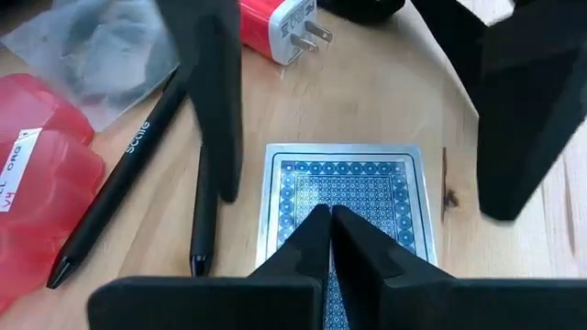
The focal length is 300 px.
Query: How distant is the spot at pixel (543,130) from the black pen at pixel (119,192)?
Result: Approximately 0.157m
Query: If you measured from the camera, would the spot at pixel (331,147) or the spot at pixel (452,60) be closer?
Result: The spot at pixel (331,147)
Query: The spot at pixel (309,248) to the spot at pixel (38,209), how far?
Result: Approximately 0.112m
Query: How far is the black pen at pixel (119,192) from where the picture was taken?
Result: Approximately 0.132m
